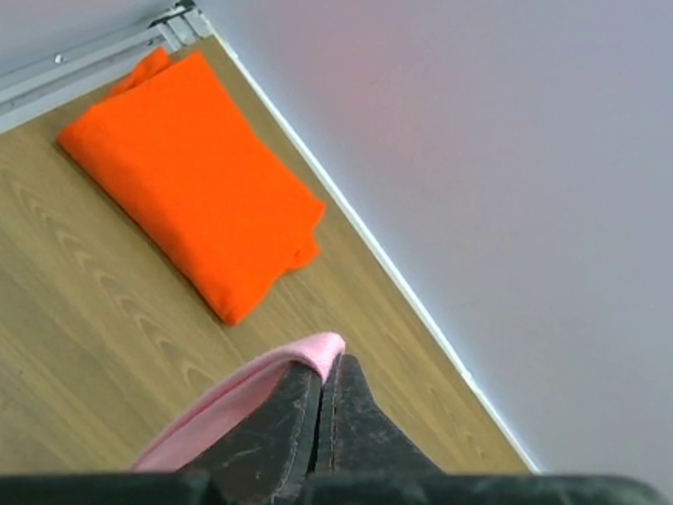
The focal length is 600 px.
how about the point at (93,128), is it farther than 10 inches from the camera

yep

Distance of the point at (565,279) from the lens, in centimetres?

approximately 70 centimetres

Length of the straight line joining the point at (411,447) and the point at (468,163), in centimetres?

approximately 62 centimetres

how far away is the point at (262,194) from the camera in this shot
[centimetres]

approximately 64 centimetres

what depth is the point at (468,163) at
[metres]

approximately 0.68 metres

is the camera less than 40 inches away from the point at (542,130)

yep

